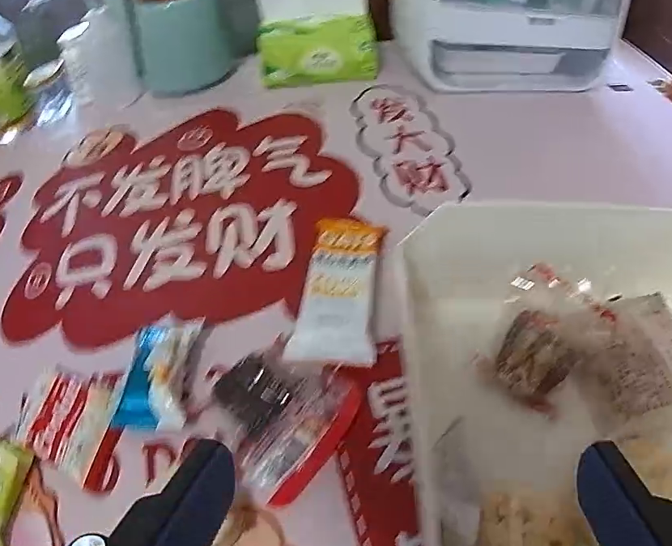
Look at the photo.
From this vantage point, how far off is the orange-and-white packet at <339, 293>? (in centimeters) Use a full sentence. The distance between the camera and the orange-and-white packet at <339, 293> comes out to 31.6 cm.
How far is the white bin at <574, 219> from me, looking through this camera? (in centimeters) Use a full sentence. From the lens, the white bin at <574, 219> is about 27.3 cm away.
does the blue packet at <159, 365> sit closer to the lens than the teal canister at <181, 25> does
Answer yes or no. Yes.
